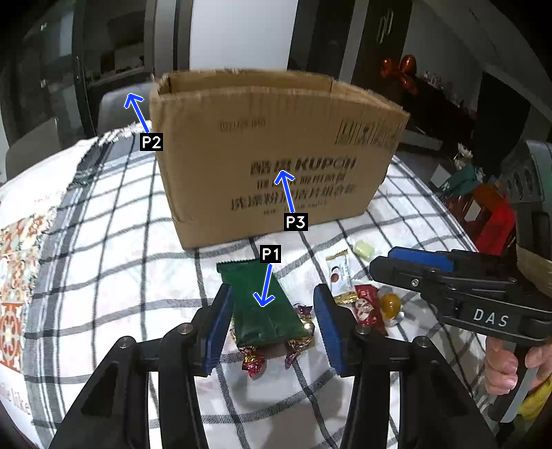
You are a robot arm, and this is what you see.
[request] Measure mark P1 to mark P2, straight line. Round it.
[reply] 66cm
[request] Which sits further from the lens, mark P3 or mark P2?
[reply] mark P2
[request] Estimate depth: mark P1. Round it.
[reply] 15cm
